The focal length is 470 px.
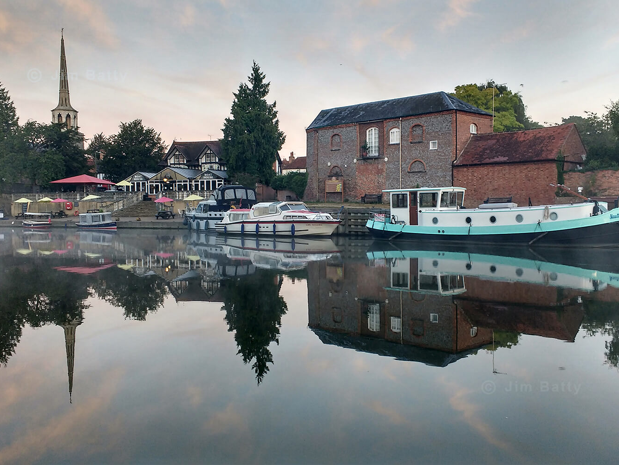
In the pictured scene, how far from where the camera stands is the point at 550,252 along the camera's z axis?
63.2ft

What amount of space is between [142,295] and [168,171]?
136 ft

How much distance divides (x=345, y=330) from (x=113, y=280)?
8226mm

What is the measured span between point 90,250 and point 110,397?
18297mm

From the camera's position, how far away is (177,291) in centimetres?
1218

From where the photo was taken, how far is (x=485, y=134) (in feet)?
117

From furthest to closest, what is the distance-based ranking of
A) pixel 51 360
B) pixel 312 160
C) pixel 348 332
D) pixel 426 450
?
pixel 312 160, pixel 348 332, pixel 51 360, pixel 426 450

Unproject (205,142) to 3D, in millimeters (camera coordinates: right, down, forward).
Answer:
(-13686, -11813, 61585)

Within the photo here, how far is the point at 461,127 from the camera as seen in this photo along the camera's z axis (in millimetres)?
35087

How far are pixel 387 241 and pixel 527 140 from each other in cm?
1455

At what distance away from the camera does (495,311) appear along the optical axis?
9349 mm

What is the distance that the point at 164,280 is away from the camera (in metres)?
13.7

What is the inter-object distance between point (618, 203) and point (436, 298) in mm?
23590

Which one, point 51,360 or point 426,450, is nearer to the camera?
point 426,450

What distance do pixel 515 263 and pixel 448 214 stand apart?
24.7 ft

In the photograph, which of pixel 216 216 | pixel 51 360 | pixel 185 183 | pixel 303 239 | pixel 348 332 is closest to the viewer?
pixel 51 360

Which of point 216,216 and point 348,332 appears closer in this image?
point 348,332

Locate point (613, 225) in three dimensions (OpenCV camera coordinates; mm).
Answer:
(12807, -284, 19895)

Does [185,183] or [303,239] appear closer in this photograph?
[303,239]

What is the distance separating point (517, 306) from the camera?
32.0 feet

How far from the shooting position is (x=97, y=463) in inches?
164

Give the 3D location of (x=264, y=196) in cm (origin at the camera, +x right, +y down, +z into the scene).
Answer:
(-454, -358, 4722)

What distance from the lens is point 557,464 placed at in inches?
164
